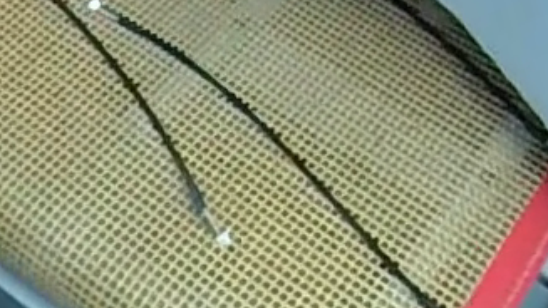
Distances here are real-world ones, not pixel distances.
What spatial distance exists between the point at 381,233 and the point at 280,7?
0.153 metres

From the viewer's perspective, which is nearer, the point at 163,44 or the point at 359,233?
the point at 359,233

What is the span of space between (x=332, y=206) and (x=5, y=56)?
20.0cm

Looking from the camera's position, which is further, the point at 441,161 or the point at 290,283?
the point at 441,161

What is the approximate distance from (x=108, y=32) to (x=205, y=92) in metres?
0.068

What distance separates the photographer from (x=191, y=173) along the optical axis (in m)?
0.486

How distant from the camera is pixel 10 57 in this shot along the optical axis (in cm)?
52.0

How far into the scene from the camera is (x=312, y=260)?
466 mm

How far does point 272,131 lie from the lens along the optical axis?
0.510 m

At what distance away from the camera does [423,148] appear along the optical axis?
1.681 ft

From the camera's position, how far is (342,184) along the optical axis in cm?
49.7

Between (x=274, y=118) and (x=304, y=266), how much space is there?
0.093 metres

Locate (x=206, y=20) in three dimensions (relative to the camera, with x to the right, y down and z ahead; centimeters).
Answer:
(-3.9, -7.7, 54.0)

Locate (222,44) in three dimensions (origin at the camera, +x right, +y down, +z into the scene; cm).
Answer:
(-2.9, -6.2, 53.4)

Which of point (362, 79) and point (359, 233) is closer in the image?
point (359, 233)

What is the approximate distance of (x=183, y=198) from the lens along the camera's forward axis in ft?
1.570

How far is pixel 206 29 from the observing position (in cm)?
53.8

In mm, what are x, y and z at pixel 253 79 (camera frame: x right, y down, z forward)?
(-11, -42, 527)

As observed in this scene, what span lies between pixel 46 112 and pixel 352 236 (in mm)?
178

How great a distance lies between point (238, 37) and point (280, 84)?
3.8 cm

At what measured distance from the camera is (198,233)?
46.9 cm
